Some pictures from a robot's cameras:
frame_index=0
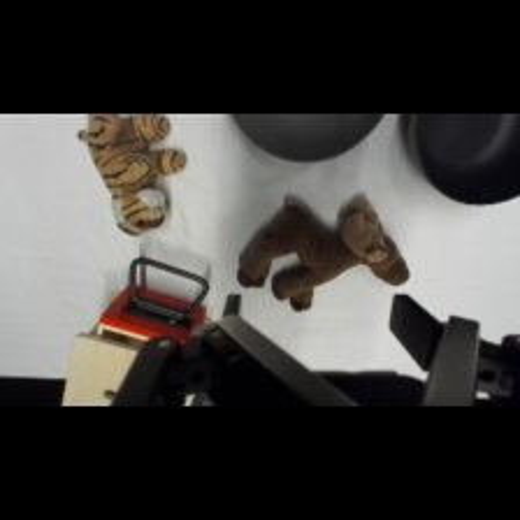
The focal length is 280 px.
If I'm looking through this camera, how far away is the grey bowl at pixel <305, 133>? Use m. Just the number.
0.330
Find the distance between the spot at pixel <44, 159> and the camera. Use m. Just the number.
0.347
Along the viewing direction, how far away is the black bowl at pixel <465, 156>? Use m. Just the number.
0.351
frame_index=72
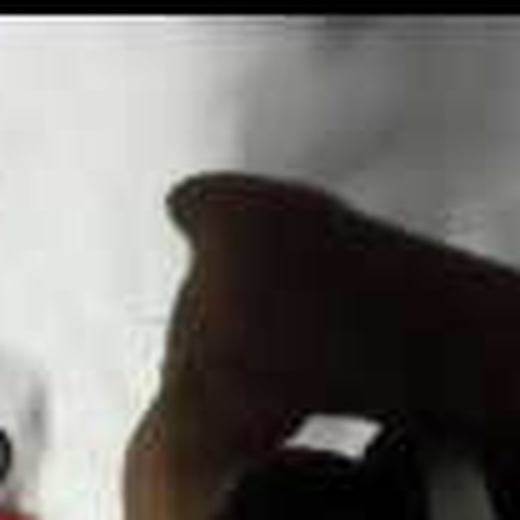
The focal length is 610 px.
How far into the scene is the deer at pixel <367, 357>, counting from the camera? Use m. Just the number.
0.129
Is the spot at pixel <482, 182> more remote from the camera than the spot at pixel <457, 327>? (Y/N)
Y.
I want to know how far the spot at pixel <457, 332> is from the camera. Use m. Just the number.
0.128
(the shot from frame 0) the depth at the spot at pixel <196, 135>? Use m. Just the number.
0.340
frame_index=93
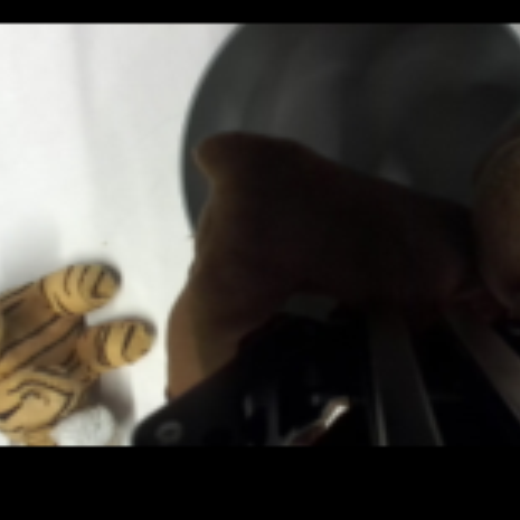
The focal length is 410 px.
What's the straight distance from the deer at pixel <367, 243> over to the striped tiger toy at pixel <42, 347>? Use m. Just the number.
0.206
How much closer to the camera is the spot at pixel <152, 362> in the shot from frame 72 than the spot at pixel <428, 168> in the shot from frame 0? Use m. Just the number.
0.080
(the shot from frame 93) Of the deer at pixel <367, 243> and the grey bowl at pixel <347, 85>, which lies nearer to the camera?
deer
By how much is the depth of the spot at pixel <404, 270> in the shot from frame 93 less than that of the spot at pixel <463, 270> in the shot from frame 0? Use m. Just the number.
0.292
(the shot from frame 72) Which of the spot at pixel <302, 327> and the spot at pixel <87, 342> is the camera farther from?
spot at pixel <87, 342>
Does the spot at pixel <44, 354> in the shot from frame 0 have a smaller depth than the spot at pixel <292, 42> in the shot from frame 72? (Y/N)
N.
